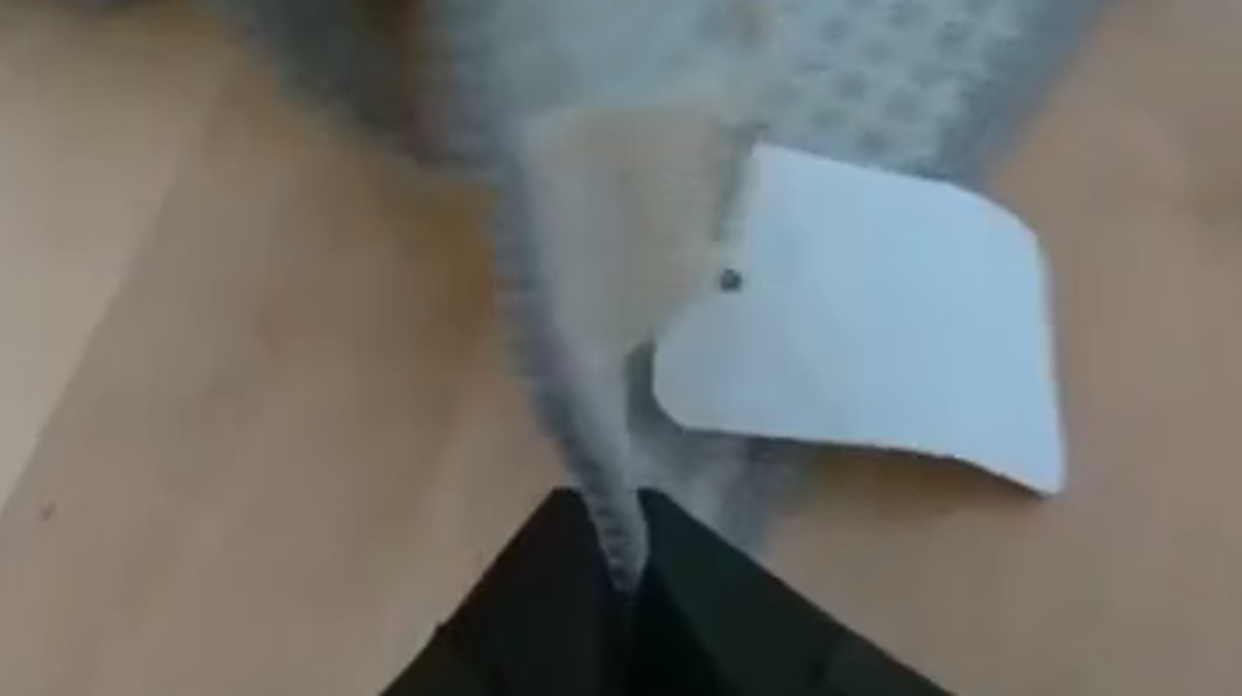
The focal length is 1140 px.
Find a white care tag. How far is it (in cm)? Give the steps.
Location: (865, 337)
Edge pixels: (713, 284), (1050, 345)
Size in pixels = √((1050 - 713)² + (345 - 284)²) = 342 px
True size ≈ 3.9 cm
Depth = focal length · true size / size in pixels = 1140 · 3.9 / 342 = 13.0 cm
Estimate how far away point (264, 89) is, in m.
0.158
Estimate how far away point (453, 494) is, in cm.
12.9
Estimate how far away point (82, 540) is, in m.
0.130
